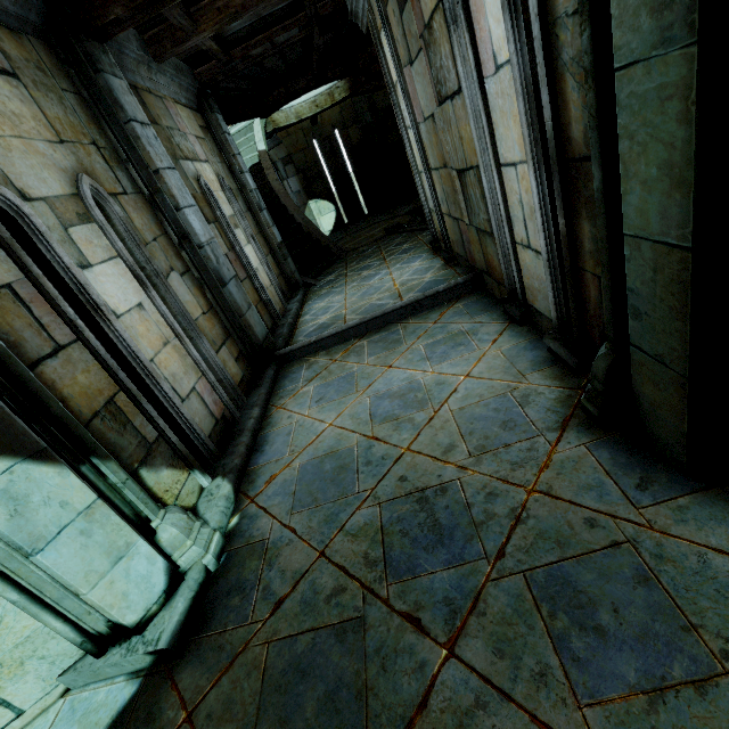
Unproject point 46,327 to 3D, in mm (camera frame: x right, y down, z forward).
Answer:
(-1979, -230, 2266)

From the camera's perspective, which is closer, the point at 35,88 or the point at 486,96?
the point at 486,96

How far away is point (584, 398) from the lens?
236 centimetres

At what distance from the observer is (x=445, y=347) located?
12.6 ft

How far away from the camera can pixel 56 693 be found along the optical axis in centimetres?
211

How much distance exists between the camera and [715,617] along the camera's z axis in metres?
1.37

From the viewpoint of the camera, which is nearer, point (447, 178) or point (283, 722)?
point (283, 722)

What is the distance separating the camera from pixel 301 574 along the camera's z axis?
2207 millimetres

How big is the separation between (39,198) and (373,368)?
307 cm

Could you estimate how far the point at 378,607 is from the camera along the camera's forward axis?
1.87 m

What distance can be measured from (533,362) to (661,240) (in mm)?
1727

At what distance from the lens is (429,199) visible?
6.23 metres

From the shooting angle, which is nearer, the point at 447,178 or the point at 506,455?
the point at 506,455

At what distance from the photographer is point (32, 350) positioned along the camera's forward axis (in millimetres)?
2133

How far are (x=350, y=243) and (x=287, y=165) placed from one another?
5656 mm

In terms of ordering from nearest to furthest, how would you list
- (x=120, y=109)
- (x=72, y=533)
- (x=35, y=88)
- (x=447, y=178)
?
(x=72, y=533), (x=35, y=88), (x=120, y=109), (x=447, y=178)

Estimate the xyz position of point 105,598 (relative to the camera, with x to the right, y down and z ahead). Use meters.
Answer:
(-1.40, 1.27, 1.98)

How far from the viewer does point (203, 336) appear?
12.7 ft

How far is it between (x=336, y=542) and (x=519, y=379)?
1.87m

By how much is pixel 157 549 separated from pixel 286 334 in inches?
157

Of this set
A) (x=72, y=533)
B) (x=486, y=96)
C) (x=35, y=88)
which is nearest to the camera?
(x=72, y=533)

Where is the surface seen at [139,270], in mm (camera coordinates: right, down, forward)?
(-2011, -840, 3258)

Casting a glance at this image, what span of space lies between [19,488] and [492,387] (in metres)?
3.00
